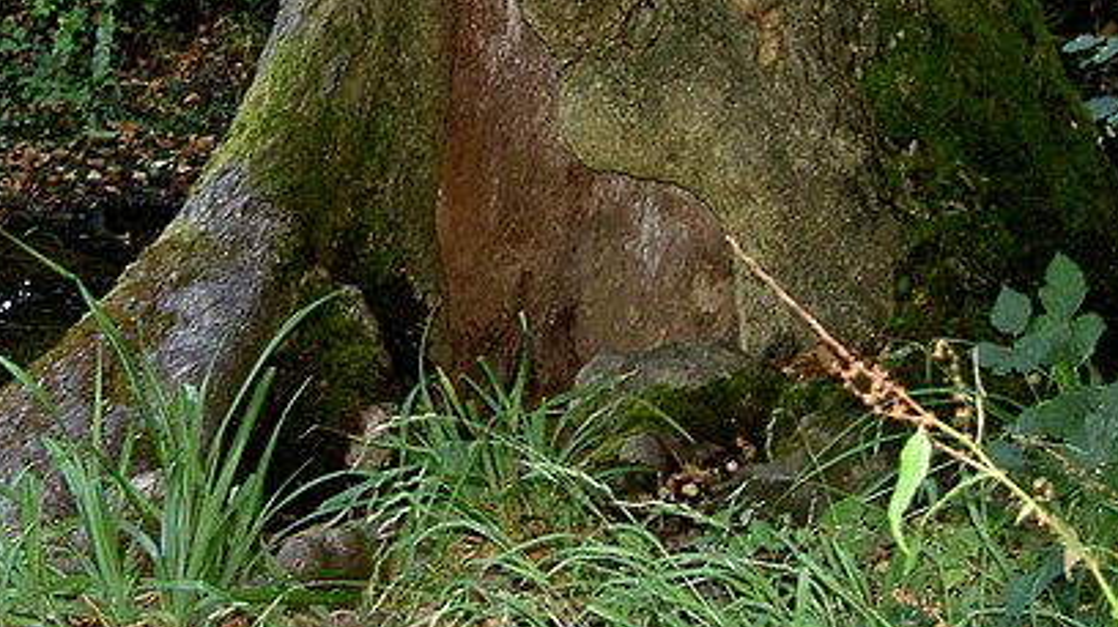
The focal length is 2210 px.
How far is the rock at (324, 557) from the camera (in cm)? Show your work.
Opposite edges: (274, 555), (375, 550)
True span ≈ 16.7 cm
Span in pixels = √((375 − 274)² + (555 − 550)²) = 101 px
Distance = focal length × true span ÷ span in pixels = 2210 × 16.7 ÷ 101 = 365.4 cm
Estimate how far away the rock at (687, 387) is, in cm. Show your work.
Opposite edges: (579, 371), (773, 404)
True span ≈ 36.3 cm
Span in pixels = √((773 − 579)² + (404 − 371)²) = 197 px
Distance = focal length × true span ÷ span in pixels = 2210 × 36.3 ÷ 197 = 407.2 cm
